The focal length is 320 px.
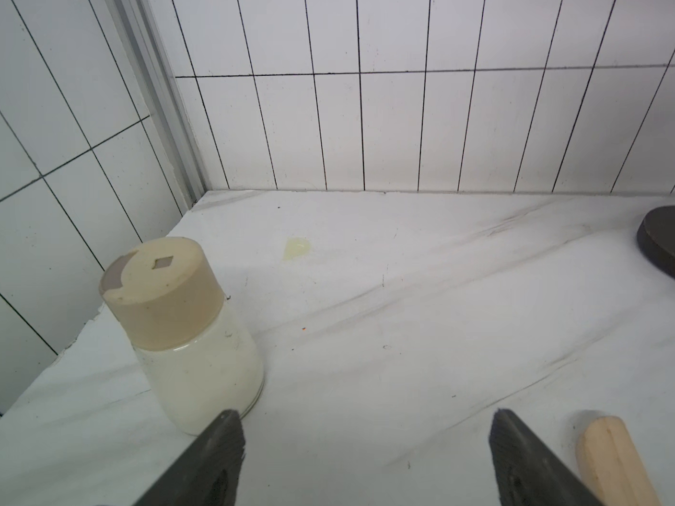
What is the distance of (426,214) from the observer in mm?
367

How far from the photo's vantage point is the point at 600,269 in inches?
11.14

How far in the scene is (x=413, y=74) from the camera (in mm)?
364

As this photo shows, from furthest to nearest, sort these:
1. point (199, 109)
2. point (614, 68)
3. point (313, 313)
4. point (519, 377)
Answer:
point (199, 109) > point (614, 68) > point (313, 313) > point (519, 377)

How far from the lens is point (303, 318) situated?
0.273 meters

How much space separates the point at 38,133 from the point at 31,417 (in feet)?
0.798

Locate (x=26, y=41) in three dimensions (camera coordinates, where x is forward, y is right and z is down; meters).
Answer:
(0.313, -0.286, -0.184)

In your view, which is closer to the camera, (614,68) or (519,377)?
(519,377)

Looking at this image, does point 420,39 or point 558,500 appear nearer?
point 558,500

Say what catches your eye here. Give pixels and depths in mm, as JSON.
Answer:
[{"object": "tan-capped bottle", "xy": [182, 330], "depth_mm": 167}]

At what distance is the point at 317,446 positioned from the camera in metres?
0.200

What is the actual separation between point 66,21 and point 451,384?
491 millimetres

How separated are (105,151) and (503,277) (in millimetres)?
461

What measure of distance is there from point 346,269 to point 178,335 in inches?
6.73

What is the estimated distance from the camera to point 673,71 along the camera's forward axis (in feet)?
1.056

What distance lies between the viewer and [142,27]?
1.233 ft

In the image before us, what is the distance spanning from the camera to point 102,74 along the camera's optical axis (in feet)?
1.280

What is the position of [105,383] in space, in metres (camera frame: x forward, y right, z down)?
(0.247, -0.166, 0.087)
